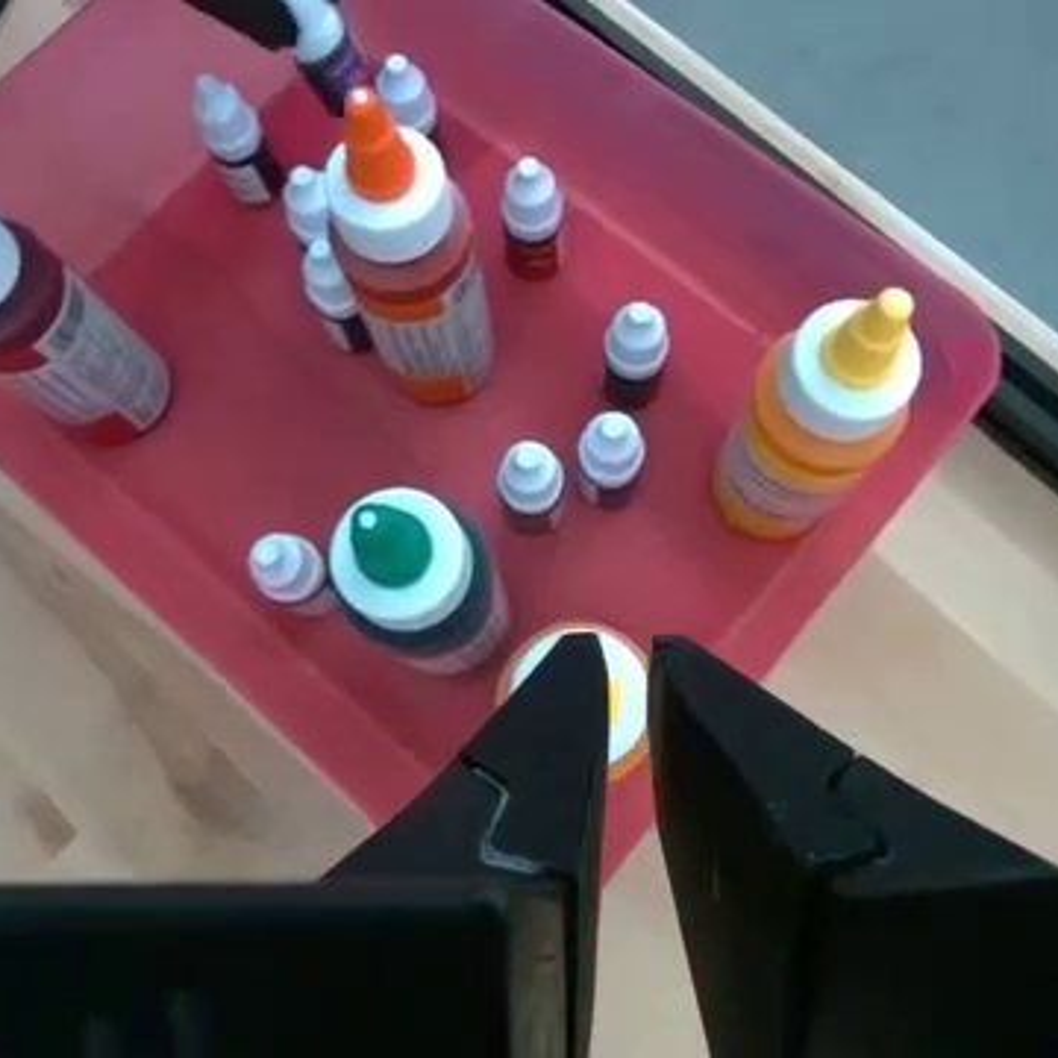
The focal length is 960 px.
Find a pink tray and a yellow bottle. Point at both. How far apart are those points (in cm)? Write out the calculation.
Pink tray: pixel (709, 236), depth ≈ 29.4 cm
Yellow bottle: pixel (839, 377), depth ≈ 19.6 cm
Difference in the image plane ≈ 5.9 cm
Depth difference = 29.4 - 19.6 = 9.8 cm
Distance = √(difference in the image plane² + depth difference²) = √(5.9² + 9.8²) = 11.4 cm
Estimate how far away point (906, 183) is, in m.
1.283
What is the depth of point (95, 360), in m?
0.253
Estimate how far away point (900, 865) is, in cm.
6.0
